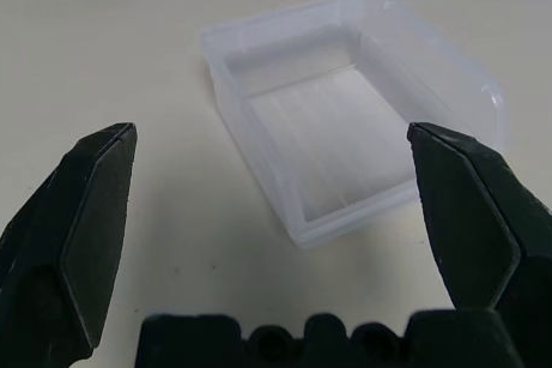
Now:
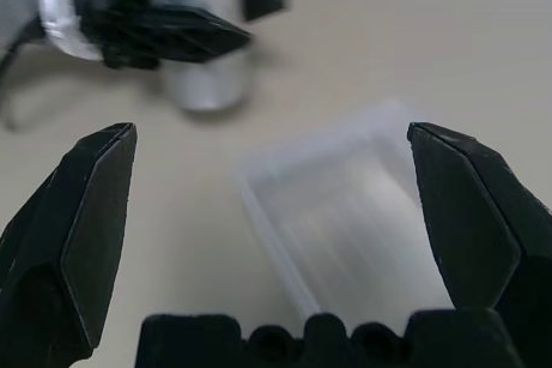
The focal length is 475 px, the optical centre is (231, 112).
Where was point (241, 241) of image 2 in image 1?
[206, 121]
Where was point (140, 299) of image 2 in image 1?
hidden
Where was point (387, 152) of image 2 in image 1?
[356, 43]
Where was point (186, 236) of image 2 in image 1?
[149, 115]
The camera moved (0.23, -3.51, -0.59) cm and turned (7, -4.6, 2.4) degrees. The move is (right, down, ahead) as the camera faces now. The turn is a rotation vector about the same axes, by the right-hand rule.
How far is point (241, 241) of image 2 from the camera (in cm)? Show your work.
In image 1: (206, 121)
Lens distortion: small
With the camera's turn undone = (206, 121) rotated by (-7, 4.6, -2.4) degrees = (246, 180)
Disparity in y = 180 - 241 = -61 px
Pixels from centre = 180 - 112 = 68 px
Depth = (focal length * move down - pixels from centre * move ahead) / disparity = (475 * (-3.51) - 68 * (-0.59)) / (-61) = (-1667.25 - (-40.12)) / (-61) = -1627.13 / (-61) = 26.7 cm
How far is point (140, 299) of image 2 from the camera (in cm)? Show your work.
In image 1: hidden, so can't triangulate
Estimated depth: about 24.2 cm
